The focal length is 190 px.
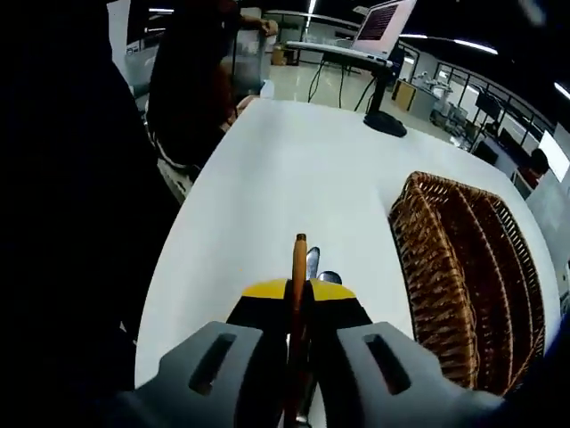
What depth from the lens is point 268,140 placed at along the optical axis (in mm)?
256

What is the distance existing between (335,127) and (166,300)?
1.136 feet

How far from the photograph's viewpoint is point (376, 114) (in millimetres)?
353

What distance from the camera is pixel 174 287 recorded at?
0.343ft

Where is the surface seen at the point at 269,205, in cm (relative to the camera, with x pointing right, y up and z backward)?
(-2.3, -0.6, -17.3)

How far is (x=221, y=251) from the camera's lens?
133 mm

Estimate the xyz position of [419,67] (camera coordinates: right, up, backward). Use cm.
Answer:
(385.4, 407.2, -379.8)

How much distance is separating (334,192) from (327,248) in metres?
0.070

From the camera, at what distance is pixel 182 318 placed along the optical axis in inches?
3.57

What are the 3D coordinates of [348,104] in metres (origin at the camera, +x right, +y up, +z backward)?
(1.005, 1.750, -3.112)

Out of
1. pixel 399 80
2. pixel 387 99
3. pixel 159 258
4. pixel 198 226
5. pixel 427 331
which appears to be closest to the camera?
pixel 427 331

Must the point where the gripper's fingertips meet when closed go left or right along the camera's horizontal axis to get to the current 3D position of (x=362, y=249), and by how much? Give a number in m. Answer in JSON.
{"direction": "right", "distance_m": 0.047}

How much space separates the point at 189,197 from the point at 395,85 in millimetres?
5901

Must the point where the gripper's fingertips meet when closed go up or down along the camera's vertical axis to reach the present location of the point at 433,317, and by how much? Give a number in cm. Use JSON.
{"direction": "down", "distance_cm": 2.9}

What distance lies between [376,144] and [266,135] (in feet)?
0.618

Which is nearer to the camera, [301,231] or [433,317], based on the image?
[433,317]

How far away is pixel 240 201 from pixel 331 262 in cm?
9.7

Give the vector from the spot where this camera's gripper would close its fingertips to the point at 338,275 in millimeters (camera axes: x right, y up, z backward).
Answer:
(21, 0, 1)

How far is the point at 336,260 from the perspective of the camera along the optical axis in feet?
0.462

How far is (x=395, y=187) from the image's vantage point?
22.0 cm

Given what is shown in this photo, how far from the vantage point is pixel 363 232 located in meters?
0.164

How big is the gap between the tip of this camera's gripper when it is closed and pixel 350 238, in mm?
52

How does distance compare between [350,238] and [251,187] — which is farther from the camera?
[251,187]

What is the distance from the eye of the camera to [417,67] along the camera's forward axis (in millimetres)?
3836

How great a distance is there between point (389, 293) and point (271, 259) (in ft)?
0.325

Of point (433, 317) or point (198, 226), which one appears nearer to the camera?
point (433, 317)

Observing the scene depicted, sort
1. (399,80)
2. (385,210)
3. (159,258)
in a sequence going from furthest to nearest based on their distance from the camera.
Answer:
(399,80) > (385,210) > (159,258)
